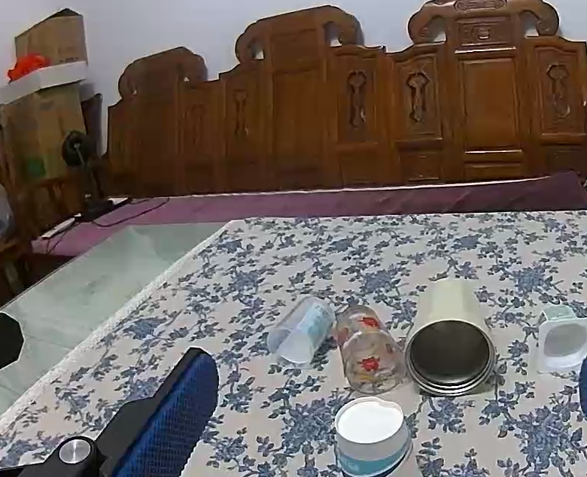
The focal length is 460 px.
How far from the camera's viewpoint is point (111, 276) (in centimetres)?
94.1

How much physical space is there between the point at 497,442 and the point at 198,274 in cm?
62.1

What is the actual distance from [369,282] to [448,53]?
1082 mm

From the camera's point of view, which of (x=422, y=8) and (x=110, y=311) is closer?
(x=110, y=311)

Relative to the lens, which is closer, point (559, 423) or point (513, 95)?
point (559, 423)

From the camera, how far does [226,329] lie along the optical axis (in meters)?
0.66

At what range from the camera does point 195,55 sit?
1.88 m

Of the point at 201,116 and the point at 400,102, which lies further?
the point at 201,116

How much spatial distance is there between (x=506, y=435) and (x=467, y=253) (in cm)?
40.8

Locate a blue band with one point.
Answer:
[377, 458]

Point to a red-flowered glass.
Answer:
[369, 347]

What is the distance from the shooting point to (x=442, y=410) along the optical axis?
420 mm

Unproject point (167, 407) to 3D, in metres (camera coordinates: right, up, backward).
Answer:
(-0.030, -0.037, -0.097)

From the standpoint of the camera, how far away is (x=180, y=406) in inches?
4.01

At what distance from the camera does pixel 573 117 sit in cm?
127.3

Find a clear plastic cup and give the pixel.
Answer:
[302, 330]

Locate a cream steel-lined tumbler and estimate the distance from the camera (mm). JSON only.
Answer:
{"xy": [448, 339], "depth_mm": 459}

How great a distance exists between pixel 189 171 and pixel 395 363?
165.0cm

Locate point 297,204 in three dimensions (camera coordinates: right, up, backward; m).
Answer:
(0.013, 0.112, -1.532)

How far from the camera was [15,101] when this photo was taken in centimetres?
190.4

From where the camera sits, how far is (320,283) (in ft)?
2.41
